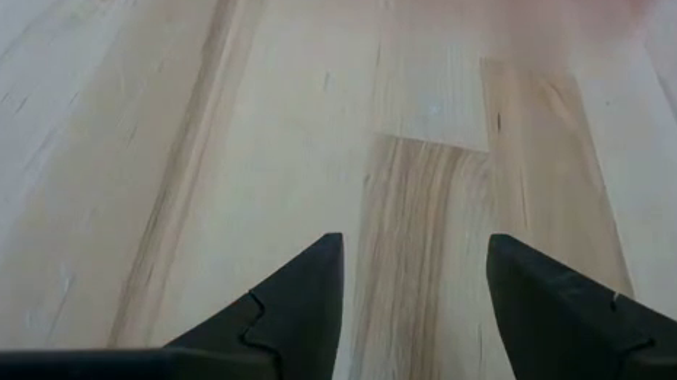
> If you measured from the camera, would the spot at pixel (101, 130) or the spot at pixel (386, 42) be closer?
That would be the spot at pixel (101, 130).
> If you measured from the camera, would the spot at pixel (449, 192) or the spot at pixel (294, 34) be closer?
That would be the spot at pixel (449, 192).
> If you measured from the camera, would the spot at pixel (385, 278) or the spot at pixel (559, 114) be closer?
That would be the spot at pixel (385, 278).
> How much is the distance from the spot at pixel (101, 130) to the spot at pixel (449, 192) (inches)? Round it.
They're about 4 inches apart.
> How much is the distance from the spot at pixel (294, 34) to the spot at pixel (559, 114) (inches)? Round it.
Close to 4 inches.
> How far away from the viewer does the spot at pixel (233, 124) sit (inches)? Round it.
Looks like 6 inches.
